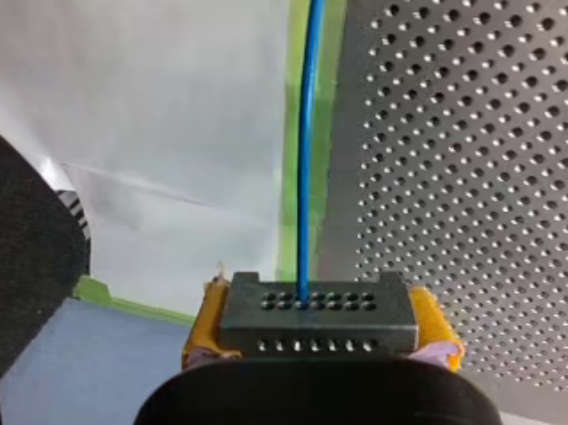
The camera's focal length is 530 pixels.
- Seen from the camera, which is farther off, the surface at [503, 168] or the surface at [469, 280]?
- Checking the surface at [503, 168] against the surface at [469, 280], the farther from the camera turns out to be the surface at [469, 280].
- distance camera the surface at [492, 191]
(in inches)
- Measured from the camera, the surface at [492, 191] is 16.9 in away.
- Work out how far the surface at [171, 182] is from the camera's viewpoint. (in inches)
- From the viewpoint of this photo, the surface at [171, 182] is 22.2 in away.
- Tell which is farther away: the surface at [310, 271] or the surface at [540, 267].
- Comparing the surface at [540, 267] and the surface at [310, 271], the more distant object is the surface at [310, 271].
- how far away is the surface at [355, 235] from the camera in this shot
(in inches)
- The photo places the surface at [355, 235] at a depth of 20.0 in.
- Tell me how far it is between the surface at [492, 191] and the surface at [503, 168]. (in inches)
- The surface at [492, 191] and the surface at [503, 168] are 0.9 in apart.
